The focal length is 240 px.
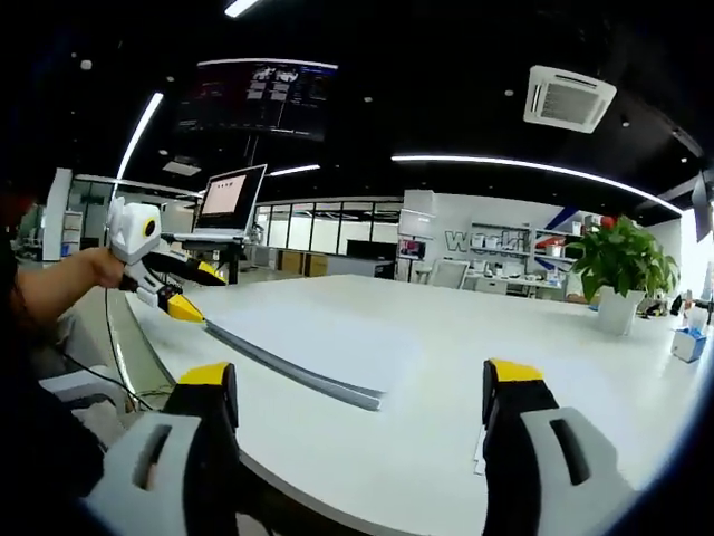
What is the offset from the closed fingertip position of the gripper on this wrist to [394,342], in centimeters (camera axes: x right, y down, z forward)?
(4.5, 6.4, 21.9)

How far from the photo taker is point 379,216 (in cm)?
587.5

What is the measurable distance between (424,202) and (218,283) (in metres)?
5.618

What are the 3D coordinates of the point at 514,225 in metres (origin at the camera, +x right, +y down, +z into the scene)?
(3.546, -0.897, 4.419)

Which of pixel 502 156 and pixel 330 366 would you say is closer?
pixel 330 366

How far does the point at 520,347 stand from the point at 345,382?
34.1cm

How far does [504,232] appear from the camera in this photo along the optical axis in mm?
4539

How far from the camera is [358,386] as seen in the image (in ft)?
0.649

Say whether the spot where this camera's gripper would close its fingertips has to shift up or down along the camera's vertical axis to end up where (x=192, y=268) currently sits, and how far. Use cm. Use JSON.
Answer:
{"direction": "up", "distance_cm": 5.0}

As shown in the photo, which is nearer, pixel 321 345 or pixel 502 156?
pixel 321 345

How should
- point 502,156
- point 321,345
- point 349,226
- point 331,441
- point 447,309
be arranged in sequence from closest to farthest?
point 331,441 → point 321,345 → point 447,309 → point 502,156 → point 349,226

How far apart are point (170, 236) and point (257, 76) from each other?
2.149ft

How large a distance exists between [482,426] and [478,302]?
752 millimetres

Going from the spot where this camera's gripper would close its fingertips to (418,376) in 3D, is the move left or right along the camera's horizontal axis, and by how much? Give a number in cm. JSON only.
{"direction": "right", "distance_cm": 6.3}

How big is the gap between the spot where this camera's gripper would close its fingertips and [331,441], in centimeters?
8.4

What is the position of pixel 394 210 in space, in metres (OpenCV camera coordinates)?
(0.914, -1.357, 5.748)

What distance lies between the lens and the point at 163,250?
0.818 feet

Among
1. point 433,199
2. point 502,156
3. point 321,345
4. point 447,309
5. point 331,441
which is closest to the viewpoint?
point 331,441

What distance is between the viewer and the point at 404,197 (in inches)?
220.30

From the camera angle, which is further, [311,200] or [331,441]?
[311,200]

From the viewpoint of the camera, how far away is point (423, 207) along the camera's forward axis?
5413mm

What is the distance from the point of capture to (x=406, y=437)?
0.149m

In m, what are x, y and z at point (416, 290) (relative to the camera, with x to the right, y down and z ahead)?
(0.258, 0.115, 1.006)

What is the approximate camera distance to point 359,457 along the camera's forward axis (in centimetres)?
12.5

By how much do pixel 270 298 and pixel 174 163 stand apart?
5775 millimetres

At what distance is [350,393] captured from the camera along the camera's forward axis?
0.649ft

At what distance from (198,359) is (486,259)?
544.9 centimetres
